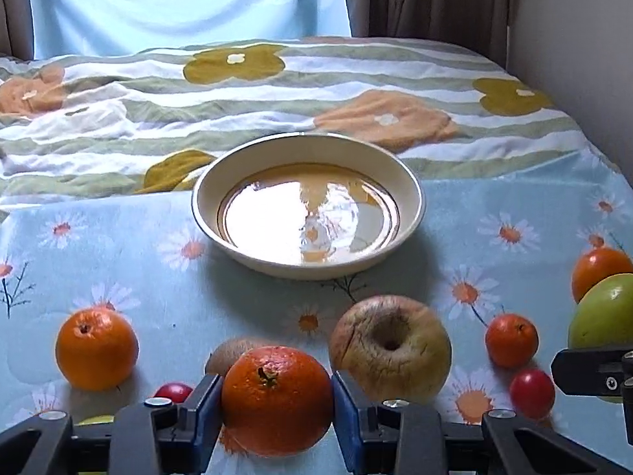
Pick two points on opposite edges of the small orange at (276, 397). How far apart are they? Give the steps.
True size ≈ 3.2 cm
Endpoints: (275, 456), (278, 345)
Size in the image = √((278 - 275)² + (456 - 345)²) = 111 px
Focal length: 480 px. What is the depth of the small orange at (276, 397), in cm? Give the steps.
Depth = focal length × true size / size in the image = 480 × 3.2 / 111 = 13.8 cm
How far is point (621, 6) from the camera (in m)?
0.77
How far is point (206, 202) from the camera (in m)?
0.41
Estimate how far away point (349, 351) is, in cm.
26.3
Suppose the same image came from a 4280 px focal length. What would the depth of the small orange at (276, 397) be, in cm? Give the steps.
Depth = focal length × true size / size in the image = 4280 × 3.2 / 111 = 123.4 cm
